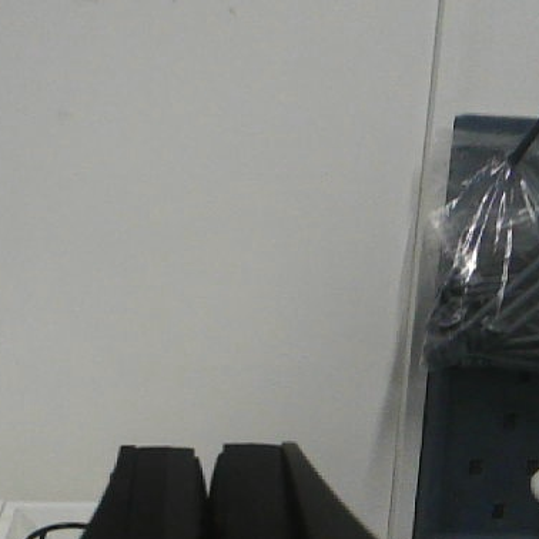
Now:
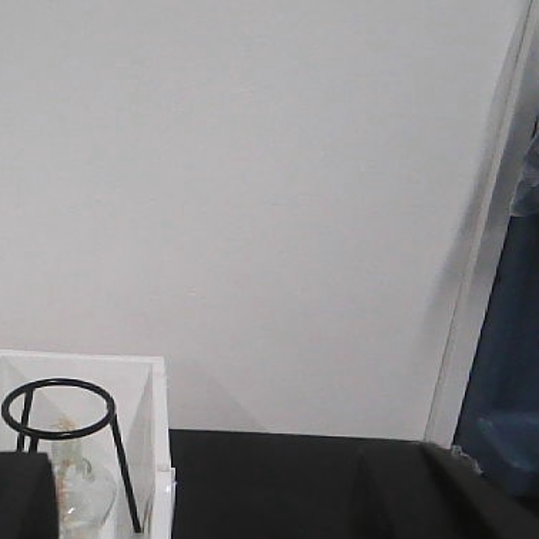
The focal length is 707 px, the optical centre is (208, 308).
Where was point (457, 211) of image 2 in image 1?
[385, 366]
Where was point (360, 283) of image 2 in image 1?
[313, 428]
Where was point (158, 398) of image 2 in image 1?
hidden
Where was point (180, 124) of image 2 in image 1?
[159, 309]
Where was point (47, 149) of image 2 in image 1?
[54, 333]
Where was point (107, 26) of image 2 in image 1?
[101, 241]
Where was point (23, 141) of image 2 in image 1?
[35, 329]
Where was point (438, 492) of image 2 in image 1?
on the gripper
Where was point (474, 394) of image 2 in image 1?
[420, 521]
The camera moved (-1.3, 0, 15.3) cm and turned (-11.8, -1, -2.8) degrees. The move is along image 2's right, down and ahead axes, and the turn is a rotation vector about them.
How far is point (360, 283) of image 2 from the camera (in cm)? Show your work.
In image 1: (313, 428)
Lens distortion: small
Corrected for the turn = (313, 428) rotated by (11.8, 1, 2.8) degrees = (322, 287)
Parallax in x = 322 - 360 = -38 px
Pixels from centre = 322 - 208 = 114 px
Depth = (focal length · move right - pixels from centre · move ahead) / parallax = (707 · (-1.3) - 114 · 15.3) / (-38) = (-919.1 - 1744.2) / (-38) = -2663.3 / (-38) = 70.1 cm
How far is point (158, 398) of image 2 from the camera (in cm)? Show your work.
In image 1: hidden, so can't triangulate
Depth by eye ≈ 58.2 cm
